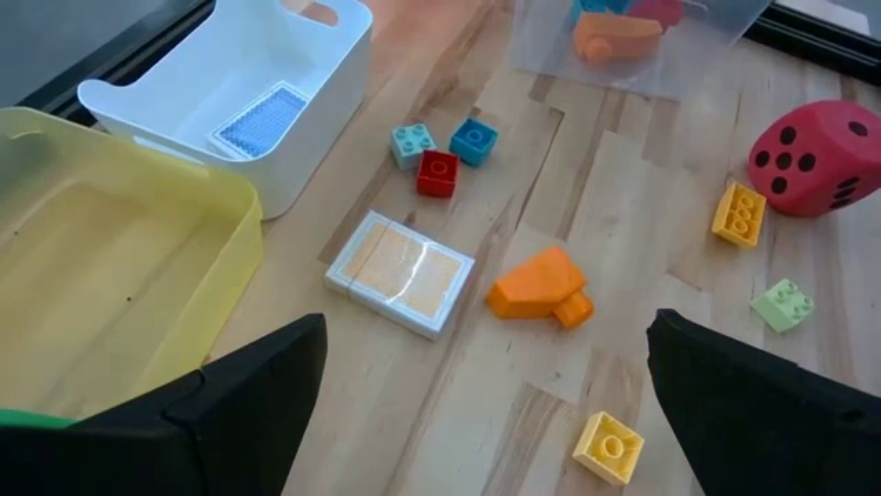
(1) Which way should the translucent yellow plastic tray @ [132, 243] slide to get farther from the centre of the photo, left or right?
Solution: left
(2) For someone standing across from the camera and looking straight back at it, is the blue brick @ [475, 137] to the right or left of the small green brick @ [785, 305]?
Solution: right
(3) If the translucent yellow plastic tray @ [132, 243] were slid straight up to the top edge of the photo, would it still be in the left half?
Solution: yes
(4) If a robot sorting these two by position mixed up its rule and ordered them left-to-right instead of right-to-left, which comes first, the small green brick @ [785, 305] or the blue brick @ [475, 137]?
Solution: the blue brick
